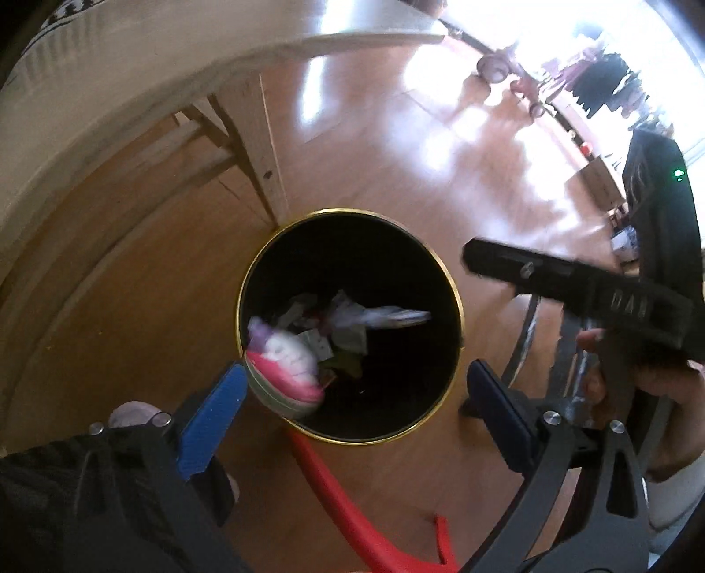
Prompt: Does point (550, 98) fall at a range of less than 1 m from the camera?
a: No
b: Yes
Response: a

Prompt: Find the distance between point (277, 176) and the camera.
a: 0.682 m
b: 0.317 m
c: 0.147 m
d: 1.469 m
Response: b

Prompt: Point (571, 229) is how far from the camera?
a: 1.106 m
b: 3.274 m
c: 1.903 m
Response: a

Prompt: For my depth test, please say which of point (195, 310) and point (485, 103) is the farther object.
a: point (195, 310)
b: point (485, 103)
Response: b

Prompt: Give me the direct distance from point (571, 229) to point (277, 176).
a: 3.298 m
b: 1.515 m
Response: b

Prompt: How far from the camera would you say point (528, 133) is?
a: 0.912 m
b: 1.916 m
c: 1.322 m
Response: c

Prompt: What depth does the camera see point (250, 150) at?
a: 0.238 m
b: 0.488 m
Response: a

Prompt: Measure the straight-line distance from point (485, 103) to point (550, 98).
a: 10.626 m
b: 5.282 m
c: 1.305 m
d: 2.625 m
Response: c

